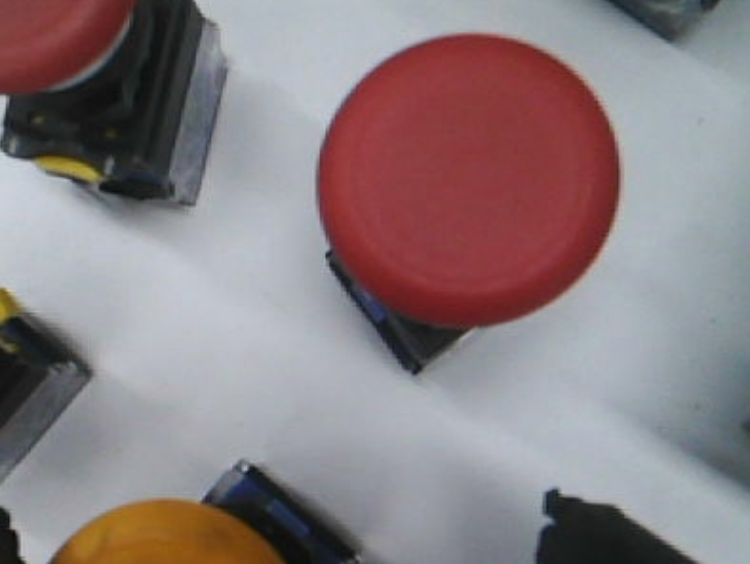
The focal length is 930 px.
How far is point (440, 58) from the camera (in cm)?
12.1
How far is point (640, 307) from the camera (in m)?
0.186
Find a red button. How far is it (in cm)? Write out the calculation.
Location: (471, 174)
Opposite edges: (363, 285), (573, 75)
Span in the image = √((573 − 363)² + (285 − 75)²) = 297 px
Actual span ≈ 3.7 cm
Depth = focal length × actual span / span in the image = 930 × 3.7 / 297 = 11.6 cm
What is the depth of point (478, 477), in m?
0.188
